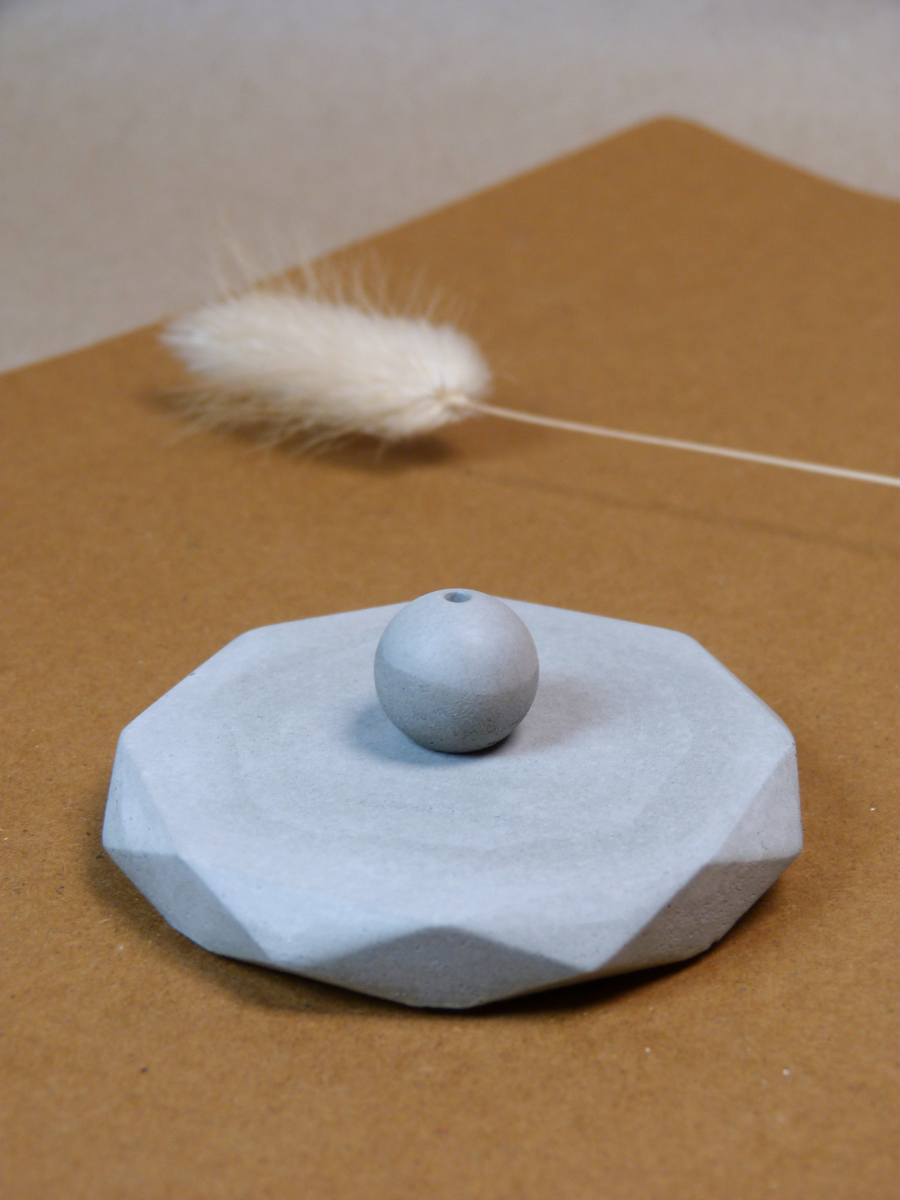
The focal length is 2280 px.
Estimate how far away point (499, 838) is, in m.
0.325
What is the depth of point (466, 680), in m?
0.311
